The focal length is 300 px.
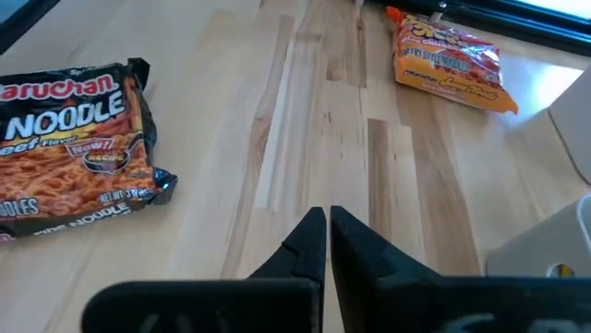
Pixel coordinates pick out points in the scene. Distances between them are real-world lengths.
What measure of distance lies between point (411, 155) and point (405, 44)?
0.387ft

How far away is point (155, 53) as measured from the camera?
0.915 feet

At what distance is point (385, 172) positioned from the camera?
10.06 inches

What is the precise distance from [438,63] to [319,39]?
0.427ft

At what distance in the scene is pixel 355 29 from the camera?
0.365 metres

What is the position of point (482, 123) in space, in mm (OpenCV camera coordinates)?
(191, -46, 315)

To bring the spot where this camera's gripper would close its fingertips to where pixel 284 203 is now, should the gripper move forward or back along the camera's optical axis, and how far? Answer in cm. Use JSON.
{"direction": "forward", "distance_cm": 11.3}

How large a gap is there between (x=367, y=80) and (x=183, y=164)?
20.3cm

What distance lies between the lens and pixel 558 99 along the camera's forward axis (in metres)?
0.334

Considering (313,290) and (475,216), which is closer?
(313,290)

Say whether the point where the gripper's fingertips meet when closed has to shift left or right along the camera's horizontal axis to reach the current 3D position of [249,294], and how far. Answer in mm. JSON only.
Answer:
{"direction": "left", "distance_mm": 17}

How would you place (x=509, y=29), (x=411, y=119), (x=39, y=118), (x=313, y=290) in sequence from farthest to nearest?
(x=509, y=29), (x=411, y=119), (x=39, y=118), (x=313, y=290)

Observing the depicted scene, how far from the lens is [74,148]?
181 mm

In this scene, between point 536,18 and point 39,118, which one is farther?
point 536,18

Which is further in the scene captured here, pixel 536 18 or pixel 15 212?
pixel 536 18

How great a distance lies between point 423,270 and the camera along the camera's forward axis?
6.2cm

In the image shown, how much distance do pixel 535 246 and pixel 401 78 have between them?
19.1 cm

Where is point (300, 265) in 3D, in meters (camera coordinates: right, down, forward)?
(0.000, 0.021, 0.063)

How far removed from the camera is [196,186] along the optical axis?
0.216 meters

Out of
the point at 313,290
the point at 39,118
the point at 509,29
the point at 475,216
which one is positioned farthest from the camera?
the point at 509,29

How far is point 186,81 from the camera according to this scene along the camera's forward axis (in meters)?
0.267

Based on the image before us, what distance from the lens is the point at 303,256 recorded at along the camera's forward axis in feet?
0.219

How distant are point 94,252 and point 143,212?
35 millimetres

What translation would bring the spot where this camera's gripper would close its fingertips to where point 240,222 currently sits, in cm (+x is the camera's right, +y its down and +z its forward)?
(-5.3, 2.0, 9.8)

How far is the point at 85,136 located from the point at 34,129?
0.028 meters

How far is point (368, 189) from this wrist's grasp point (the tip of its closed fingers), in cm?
14.1

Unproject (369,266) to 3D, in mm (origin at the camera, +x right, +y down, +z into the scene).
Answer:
(14, 21, 63)
